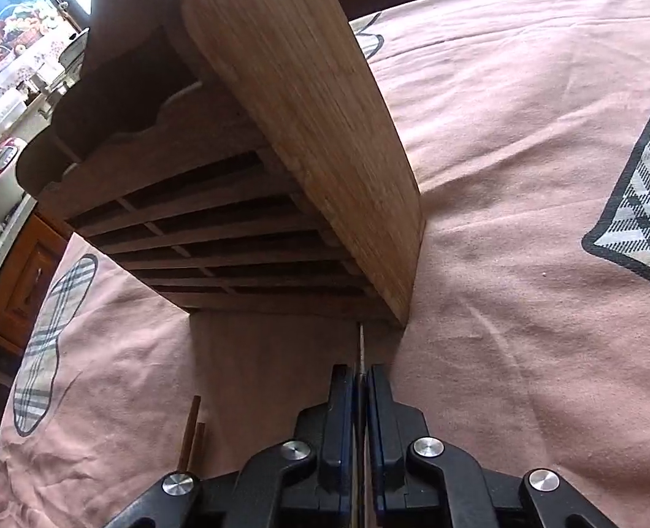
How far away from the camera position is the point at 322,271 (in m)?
0.127

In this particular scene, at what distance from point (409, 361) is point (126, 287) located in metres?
0.232

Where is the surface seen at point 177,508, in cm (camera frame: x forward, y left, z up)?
(5.9, 3.0, -4.7)

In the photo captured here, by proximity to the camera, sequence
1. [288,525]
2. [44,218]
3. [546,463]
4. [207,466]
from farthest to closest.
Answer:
[44,218], [207,466], [546,463], [288,525]

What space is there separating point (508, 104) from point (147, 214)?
19.5 centimetres

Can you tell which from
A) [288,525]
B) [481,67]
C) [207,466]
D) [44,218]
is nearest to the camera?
[288,525]

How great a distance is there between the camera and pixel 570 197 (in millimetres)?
139

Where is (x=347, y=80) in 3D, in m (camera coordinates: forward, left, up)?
(0.105, -0.006, 0.056)

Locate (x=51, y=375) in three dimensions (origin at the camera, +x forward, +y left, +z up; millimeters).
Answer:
(270, 255, -98)

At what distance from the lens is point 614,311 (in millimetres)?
105

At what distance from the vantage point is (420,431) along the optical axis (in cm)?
8.6

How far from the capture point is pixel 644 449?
0.075 meters

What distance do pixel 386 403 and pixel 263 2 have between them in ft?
0.346

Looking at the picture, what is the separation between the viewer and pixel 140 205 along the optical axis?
4.72 inches

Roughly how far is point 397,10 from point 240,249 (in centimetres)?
37.2

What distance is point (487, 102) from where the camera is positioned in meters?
0.196

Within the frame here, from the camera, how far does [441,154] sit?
0.187 meters

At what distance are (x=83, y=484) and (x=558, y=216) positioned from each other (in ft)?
1.022

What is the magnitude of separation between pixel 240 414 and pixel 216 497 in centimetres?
9.6

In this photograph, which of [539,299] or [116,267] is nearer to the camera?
[539,299]

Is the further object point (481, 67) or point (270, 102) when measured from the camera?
point (481, 67)

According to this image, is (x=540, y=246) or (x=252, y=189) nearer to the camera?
(x=252, y=189)

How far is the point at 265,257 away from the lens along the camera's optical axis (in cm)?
12.7
